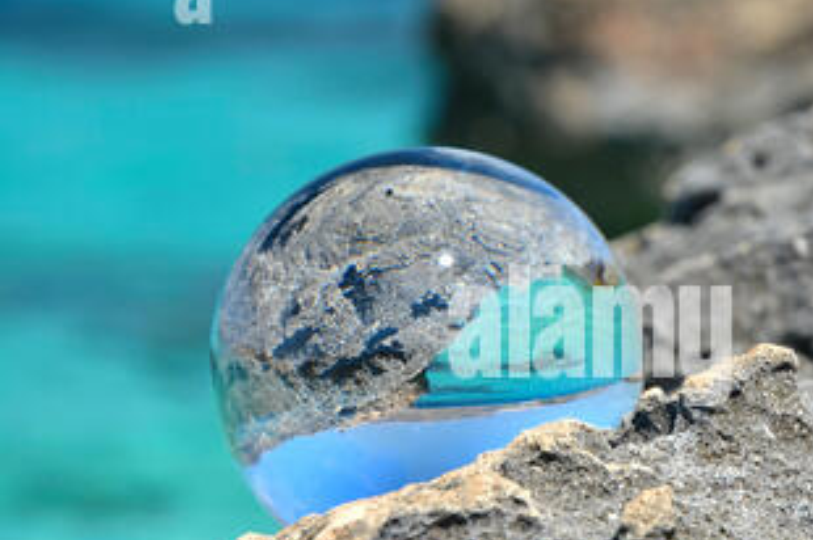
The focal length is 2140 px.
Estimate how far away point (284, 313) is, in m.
0.40
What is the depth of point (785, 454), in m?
0.38
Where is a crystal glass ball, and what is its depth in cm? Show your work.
Position in the image: (413, 328)
Endpoints: (218, 391), (612, 260)
Apparent size = sqrt((612 - 218)^2 + (391 - 260)^2) = 415 px
Actual size: about 7.8 cm
Depth = focal length * actual size / apparent size = 2140 * 7.8 / 415 = 40.2 cm
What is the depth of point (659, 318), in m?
0.51
